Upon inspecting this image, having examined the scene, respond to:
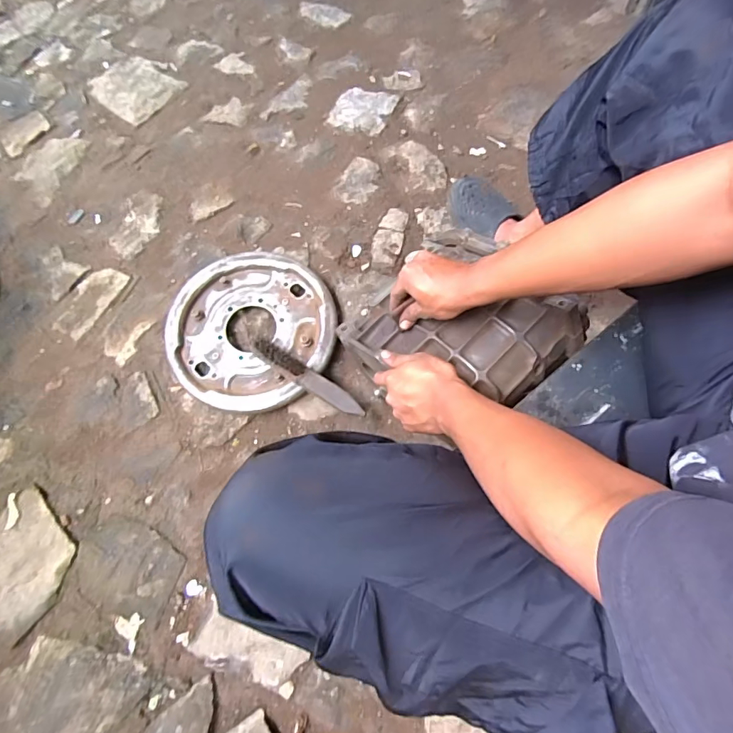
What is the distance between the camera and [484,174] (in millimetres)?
971

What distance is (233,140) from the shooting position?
102.0 centimetres

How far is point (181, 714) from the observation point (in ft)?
2.041

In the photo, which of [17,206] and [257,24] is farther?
[257,24]

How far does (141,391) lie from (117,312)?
0.180m

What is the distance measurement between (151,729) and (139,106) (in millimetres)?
1181

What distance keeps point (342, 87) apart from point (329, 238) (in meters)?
0.425

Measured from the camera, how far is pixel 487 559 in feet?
1.003

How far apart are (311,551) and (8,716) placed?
66.0 centimetres

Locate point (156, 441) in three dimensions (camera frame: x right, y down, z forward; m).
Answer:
(-0.356, 0.127, 0.774)

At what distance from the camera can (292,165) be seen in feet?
3.256

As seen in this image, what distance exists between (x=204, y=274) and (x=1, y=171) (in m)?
0.571

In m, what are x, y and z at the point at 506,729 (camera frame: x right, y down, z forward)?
(0.103, 0.267, 0.337)

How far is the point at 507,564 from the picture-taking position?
12.05 inches

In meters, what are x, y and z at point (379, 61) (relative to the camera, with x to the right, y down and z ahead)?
(0.031, -0.725, 1.089)

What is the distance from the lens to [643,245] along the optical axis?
0.370 metres

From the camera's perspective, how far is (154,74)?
1.081 metres

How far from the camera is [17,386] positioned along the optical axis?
807 millimetres

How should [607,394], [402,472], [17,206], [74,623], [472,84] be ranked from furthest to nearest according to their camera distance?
[472,84] > [17,206] > [74,623] > [607,394] > [402,472]

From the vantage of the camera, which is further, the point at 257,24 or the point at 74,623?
the point at 257,24

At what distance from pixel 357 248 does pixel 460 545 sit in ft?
2.270

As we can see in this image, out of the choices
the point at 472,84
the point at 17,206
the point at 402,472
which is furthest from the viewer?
the point at 472,84
